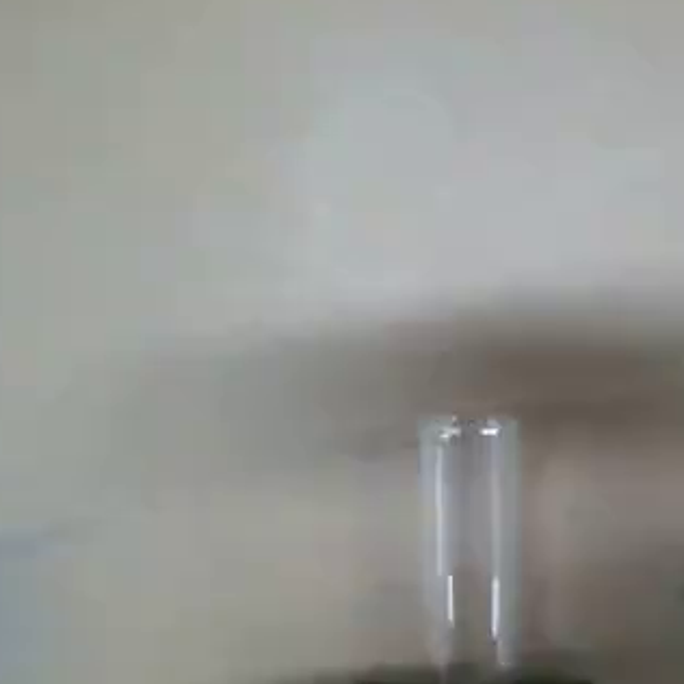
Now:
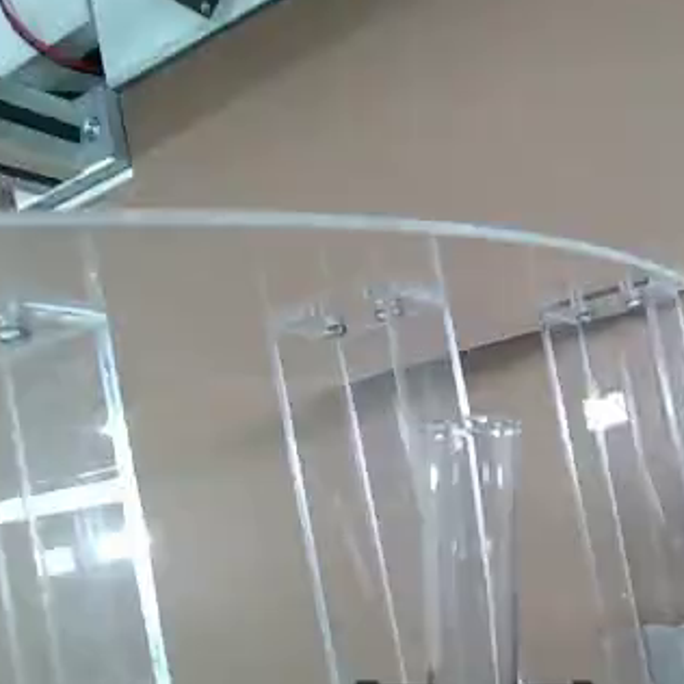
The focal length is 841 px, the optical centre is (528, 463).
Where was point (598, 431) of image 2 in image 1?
out of view
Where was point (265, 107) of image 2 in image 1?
out of view
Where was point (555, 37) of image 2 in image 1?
out of view
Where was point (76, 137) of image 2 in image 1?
out of view
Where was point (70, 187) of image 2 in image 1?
out of view
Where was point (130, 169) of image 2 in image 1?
out of view
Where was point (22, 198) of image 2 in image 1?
out of view
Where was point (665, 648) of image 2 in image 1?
out of view
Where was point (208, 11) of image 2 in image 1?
out of view
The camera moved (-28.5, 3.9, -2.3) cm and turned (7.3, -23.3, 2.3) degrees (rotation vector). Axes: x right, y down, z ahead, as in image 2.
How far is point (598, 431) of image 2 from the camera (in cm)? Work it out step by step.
Match in image 1: out of view, so can't triangulate
Depth: about 32.4 cm
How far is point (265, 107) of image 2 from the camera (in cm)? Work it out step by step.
Match in image 1: out of view, so can't triangulate
Depth: about 38.4 cm
